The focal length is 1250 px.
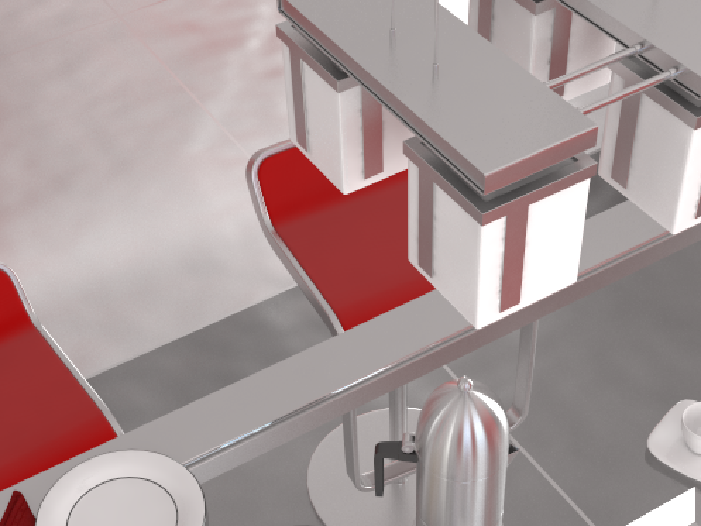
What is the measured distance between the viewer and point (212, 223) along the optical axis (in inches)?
139

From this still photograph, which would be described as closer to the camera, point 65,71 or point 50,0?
point 65,71

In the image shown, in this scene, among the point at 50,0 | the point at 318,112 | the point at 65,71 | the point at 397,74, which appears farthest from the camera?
the point at 50,0

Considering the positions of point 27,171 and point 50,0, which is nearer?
point 27,171

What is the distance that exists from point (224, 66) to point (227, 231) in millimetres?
810

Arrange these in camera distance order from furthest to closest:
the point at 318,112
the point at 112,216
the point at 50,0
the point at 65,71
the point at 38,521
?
the point at 50,0
the point at 65,71
the point at 112,216
the point at 38,521
the point at 318,112

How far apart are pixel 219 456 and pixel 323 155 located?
0.64 m

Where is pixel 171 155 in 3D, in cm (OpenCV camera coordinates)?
(-54, -32, 376)

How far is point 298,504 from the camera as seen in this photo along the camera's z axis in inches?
61.8

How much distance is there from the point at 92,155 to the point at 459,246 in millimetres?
2958

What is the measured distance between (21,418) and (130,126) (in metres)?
1.96

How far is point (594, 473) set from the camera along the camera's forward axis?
1592 mm

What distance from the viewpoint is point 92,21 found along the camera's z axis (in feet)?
14.2

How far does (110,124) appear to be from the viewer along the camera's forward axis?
3.88 metres

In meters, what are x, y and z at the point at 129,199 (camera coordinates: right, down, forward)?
(-0.64, -0.18, 3.61)

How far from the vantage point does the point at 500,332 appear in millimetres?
1781

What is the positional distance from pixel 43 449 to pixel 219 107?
2.09 m

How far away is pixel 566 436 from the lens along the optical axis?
1637 mm

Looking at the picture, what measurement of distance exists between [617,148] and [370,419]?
696mm

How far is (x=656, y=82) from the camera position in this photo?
97 centimetres

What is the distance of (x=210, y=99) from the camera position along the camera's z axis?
156 inches

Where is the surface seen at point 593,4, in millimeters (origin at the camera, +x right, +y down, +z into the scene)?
(197, -209, 1041)
